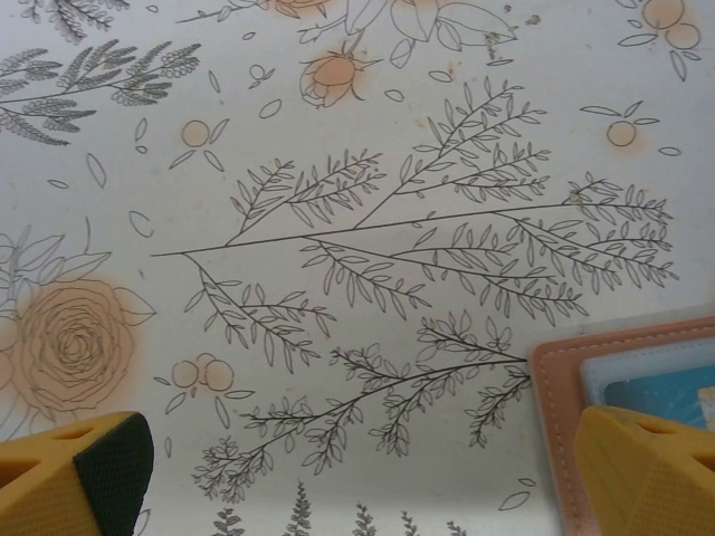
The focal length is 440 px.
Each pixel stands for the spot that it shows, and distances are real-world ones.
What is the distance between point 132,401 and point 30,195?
7.7 cm

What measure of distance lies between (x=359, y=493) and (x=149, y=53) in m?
0.156

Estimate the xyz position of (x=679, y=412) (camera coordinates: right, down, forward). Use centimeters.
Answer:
(8.4, 3.7, 11.2)

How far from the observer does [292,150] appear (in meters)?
0.139

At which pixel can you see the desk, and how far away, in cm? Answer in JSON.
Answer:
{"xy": [369, 166], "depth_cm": 13.7}

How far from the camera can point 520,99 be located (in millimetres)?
136

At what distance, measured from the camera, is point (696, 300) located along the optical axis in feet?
0.408

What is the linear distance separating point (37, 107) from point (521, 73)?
0.161 metres

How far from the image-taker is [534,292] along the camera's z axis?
0.420 feet

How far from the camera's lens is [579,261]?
128mm

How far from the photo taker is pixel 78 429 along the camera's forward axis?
0.083 m

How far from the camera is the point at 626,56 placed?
0.442ft

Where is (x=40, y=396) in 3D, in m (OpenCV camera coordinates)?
(-0.097, 0.040, 0.136)

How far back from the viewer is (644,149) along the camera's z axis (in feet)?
0.429

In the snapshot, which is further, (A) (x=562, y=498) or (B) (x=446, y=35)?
(B) (x=446, y=35)

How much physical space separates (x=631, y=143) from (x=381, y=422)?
0.367ft
